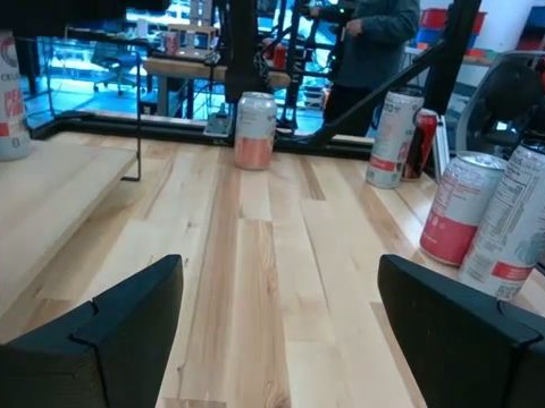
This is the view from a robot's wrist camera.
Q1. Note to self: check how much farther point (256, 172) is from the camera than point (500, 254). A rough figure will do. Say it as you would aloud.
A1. ten inches

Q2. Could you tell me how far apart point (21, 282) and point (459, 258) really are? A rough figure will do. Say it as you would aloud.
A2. sixteen inches

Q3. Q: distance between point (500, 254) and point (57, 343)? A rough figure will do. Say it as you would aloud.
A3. fifteen inches

